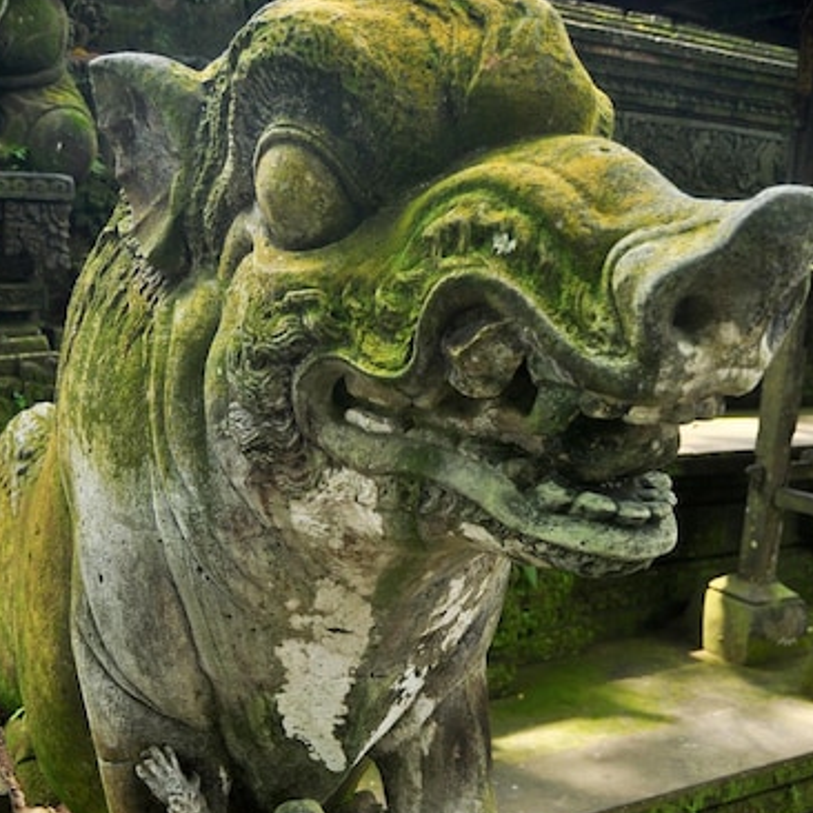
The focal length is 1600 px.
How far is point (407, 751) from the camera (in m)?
1.630
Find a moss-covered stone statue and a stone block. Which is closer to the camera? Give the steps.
Moss-covered stone statue: at (352, 440), depth: about 126.6 cm
Stone block: at (751, 620), depth: about 360.0 cm
Comparison: 126.6 < 360.0
Closer to the camera: moss-covered stone statue
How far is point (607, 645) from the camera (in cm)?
373.1
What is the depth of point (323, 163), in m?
1.235
